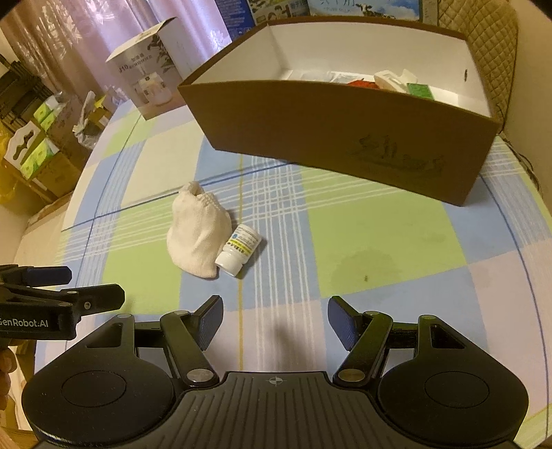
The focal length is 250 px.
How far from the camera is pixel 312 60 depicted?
1.265 ft

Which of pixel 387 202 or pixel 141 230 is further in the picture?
pixel 141 230

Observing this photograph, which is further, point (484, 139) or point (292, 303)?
point (292, 303)

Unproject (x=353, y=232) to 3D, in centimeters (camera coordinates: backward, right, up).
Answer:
(-24.5, 7.5, 0.6)

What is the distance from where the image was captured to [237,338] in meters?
0.223

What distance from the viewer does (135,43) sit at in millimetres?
316

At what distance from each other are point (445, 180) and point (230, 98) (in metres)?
0.235

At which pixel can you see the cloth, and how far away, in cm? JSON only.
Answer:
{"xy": [196, 233], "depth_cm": 24.7}

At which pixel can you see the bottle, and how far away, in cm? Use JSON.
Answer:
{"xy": [238, 249], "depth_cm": 24.1}

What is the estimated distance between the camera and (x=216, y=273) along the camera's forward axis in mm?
258

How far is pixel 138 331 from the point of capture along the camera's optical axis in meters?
0.077

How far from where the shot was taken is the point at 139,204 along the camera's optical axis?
35.2 cm

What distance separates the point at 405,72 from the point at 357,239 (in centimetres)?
28.1

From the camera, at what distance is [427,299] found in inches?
7.62

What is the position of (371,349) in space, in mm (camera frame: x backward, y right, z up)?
(-68, 28, -33)

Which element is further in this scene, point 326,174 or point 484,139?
point 326,174

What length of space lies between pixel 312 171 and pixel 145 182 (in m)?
0.267

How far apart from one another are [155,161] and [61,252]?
25.9 cm

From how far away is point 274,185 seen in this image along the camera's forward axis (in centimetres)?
29.9
